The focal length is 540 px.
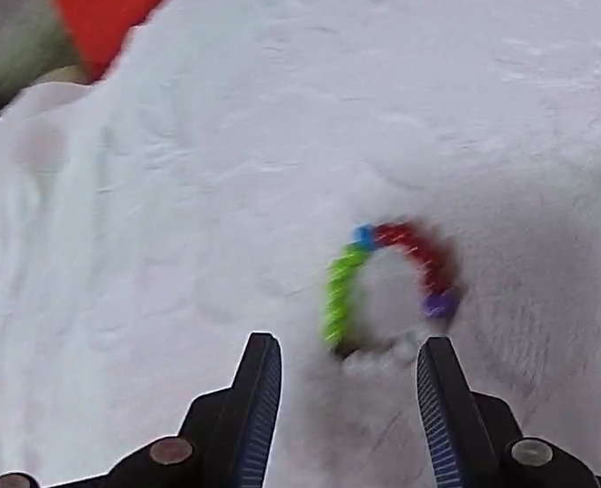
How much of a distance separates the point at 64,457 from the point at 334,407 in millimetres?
227

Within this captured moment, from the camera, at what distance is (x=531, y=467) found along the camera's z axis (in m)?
0.07

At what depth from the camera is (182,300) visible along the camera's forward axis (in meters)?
0.29

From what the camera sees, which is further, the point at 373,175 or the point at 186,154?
the point at 186,154

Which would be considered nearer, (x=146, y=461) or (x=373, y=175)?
(x=146, y=461)

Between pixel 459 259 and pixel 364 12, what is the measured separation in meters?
0.17

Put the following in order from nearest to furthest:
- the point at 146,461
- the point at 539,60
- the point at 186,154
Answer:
the point at 146,461
the point at 539,60
the point at 186,154

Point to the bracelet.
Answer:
[389,291]

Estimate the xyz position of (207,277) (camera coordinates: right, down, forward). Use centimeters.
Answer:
(-4.9, 1.8, 28.4)

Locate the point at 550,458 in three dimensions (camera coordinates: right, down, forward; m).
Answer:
(0.037, 0.033, 0.071)

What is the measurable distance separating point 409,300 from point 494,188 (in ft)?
0.17

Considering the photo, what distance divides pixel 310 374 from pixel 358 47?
0.565ft

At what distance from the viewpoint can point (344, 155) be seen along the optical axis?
253 millimetres

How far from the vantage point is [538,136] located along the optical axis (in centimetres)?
18.5

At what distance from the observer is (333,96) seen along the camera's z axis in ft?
0.90

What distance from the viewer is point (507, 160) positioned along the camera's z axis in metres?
0.19

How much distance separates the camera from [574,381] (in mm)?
145

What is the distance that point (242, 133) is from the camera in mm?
317
